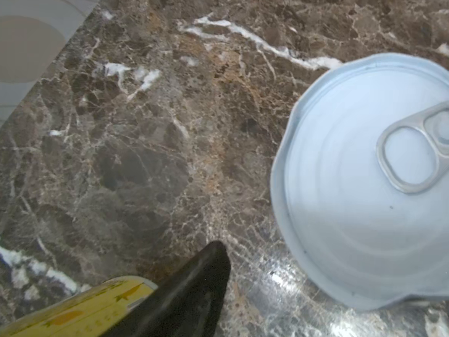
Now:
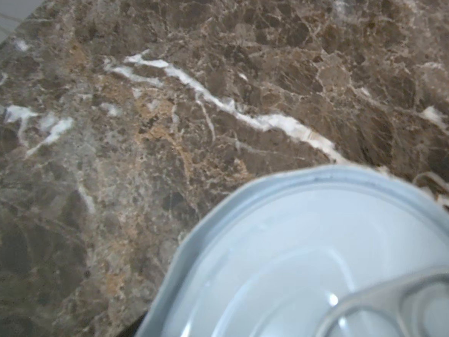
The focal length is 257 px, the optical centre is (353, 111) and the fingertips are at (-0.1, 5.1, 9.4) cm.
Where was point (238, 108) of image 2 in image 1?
[291, 54]
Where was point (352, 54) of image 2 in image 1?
[380, 6]
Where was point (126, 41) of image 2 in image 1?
[193, 6]
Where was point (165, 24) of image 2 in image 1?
out of view
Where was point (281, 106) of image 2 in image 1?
[325, 50]
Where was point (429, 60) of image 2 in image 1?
[442, 8]
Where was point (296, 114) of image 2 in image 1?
[338, 56]
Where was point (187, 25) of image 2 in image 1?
out of view
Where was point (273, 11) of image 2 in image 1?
out of view
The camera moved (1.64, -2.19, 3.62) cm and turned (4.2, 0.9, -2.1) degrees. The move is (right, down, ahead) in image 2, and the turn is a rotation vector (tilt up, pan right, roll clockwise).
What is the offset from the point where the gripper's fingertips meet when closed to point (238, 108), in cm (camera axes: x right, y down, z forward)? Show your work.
Match in image 1: (291, 54)
Lens distortion: small
Without the rotation = (291, 54) rotated by (-4.2, -0.9, 2.1) degrees = (289, 71)
Parallax in x = 289 - 238 = 51 px
Pixels from centre = 289 - 353 = -64 px
Depth = (focal length × move right - pixels from centre × move ahead) / parallax = (257 × 1.64 - (-64) × 3.62) / 51 = (421.48 - (-231.68)) / 51 = 653.16 / 51 = 12.8 cm
Right of the camera = (x - centre x) × depth / focal length = (238 - 353) × 12.8 / 257 = -5.7 cm
Down from the camera = (y - centre y) × depth / focal length = (108 - 111) × 12.8 / 257 = -0.1 cm
From the fingertips = (right, down, depth) - fingertips = (-5.7, -0.1, 12.8) - (-0.1, 5.1, 9.4) = (-5.6, -5.2, 3.4) cm
Between the fingers? no
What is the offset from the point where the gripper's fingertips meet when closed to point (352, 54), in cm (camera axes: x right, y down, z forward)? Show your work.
Match in image 1: (380, 6)
Lens distortion: small
Without the rotation = (380, 6) rotated by (-4.2, -0.9, 2.1) degrees = (379, 28)
Parallax in x = 379 - 352 = 27 px
Pixels from centre = 379 - 353 = 26 px
Depth = (focal length × move right - pixels from centre × move ahead) / parallax = (257 × 1.64 - 26 × 3.62) / 27 = (421.48 - 94.12) / 27 = 327.36 / 27 = 12.1 cm
Right of the camera ≈ -0.1 cm
Down from the camera ≈ -2.5 cm
From the fingertips = (right, down, depth) - fingertips = (-0.1, -2.5, 12.1) - (-0.1, 5.1, 9.4) = (0.0, -7.6, 2.7) cm
Between the fingers? no
